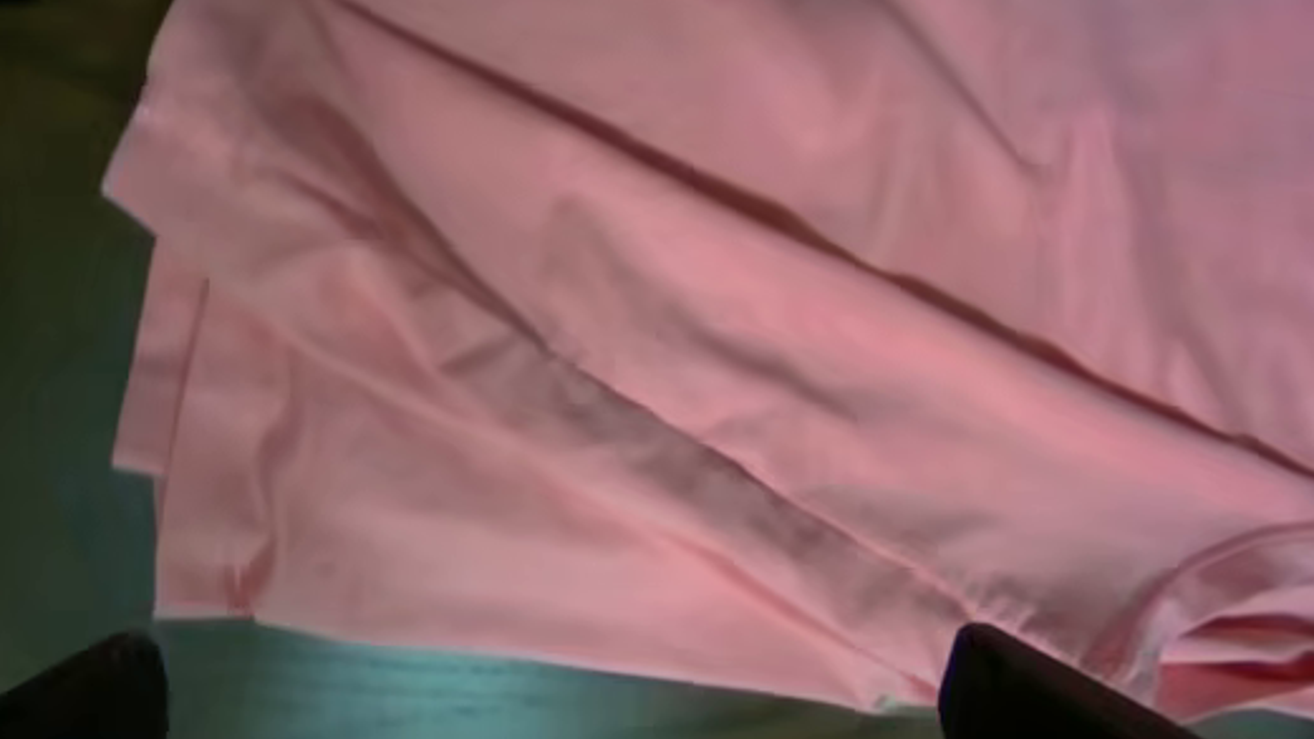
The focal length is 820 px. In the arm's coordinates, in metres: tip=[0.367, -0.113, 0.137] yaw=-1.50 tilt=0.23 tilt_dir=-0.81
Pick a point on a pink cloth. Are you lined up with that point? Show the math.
Pink cloth: pixel (742, 324)
Spot straight below the gripper: (448, 355)
Offset right in the image ≈ 0.084 m
Offset up in the image ≈ 0.004 m
Image right, in the arm's axes = (cos(yaw), sin(yaw)) = (cos(-1.50), sin(-1.50)) = (0.071, -0.997)
Image up, in the arm's axes = (-sin(yaw), cos(yaw)) = (0.997, 0.071)
Move = offset right × image right + offset up × image up = 0.084 × (0.071, -0.997) + 0.004 × (0.997, 0.071) = (0.010, -0.083) m
Goal = tip + move = (0.367, -0.113) + (0.010, -0.083) = (0.377, -0.196) m
Length of the move = √(0.010² + (-0.083)²) = 0.084 m
Lined up (within 0.02 m)? 0.084 ≥ 0.02, so no
